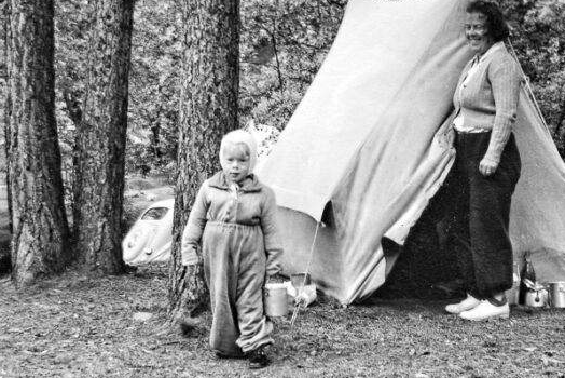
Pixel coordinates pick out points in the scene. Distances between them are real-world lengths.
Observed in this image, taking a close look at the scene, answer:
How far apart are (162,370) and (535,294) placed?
3.15m

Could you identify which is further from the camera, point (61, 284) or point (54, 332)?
point (61, 284)

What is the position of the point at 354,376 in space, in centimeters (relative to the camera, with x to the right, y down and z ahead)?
(40, 103, 494)

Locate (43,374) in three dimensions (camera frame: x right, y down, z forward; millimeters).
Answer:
(-1342, 1042, 5124)

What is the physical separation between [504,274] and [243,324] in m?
2.11

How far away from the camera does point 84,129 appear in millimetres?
8166

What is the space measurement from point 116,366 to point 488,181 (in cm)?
277

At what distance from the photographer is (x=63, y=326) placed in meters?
6.38

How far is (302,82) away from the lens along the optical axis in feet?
43.0

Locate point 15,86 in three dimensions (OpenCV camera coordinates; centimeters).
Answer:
(-229, -87, 788)

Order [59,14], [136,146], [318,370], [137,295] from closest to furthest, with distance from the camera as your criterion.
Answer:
[318,370] < [137,295] < [59,14] < [136,146]

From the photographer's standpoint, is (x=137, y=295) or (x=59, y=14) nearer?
(x=137, y=295)

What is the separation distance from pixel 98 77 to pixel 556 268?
14.1 ft

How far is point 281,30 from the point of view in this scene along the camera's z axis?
43.5 feet

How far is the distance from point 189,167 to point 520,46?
6498mm

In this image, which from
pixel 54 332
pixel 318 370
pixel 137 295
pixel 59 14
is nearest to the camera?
pixel 318 370

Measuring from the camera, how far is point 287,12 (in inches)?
511

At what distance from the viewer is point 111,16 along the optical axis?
8.14m

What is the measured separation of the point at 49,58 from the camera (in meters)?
8.02

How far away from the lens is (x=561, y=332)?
19.5 ft

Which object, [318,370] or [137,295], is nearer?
[318,370]

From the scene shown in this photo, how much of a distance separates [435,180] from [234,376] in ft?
8.50

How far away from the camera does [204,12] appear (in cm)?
577
